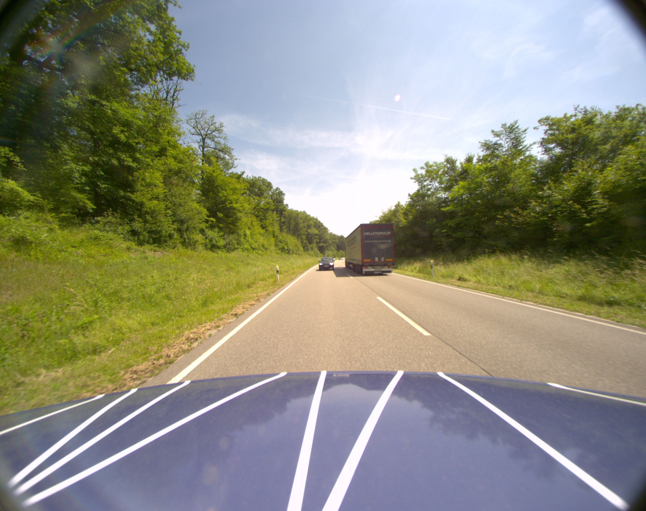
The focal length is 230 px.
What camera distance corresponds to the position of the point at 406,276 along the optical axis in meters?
17.5

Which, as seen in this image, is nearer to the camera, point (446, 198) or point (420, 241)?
point (446, 198)

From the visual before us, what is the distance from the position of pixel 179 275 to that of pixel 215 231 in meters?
10.3

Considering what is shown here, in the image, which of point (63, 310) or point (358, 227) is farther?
point (358, 227)

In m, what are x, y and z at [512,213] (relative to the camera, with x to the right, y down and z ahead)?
(14.35, -3.34, 17.27)

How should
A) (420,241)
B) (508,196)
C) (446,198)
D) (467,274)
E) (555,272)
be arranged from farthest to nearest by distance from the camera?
(420,241), (446,198), (508,196), (467,274), (555,272)

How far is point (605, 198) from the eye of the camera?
1086 cm

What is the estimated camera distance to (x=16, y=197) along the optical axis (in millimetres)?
8559

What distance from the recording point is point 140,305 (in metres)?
7.32

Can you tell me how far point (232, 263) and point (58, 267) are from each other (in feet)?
38.1

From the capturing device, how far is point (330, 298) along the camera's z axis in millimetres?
9024

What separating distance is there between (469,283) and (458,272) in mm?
2250

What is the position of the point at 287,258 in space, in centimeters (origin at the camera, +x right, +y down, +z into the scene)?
(-716, 11, 4397)

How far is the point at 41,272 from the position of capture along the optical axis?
687 centimetres

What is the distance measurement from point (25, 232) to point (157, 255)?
6.16 metres

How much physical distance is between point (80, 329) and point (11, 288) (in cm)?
345

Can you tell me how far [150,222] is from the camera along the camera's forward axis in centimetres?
1445

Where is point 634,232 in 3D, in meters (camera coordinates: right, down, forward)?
(14.06, -1.14, 10.29)

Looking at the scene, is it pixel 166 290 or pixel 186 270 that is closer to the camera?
pixel 166 290

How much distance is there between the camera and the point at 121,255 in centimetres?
1127

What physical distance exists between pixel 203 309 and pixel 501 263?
1590cm

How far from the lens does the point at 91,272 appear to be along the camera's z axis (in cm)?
812

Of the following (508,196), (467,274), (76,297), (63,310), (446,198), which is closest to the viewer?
(63,310)
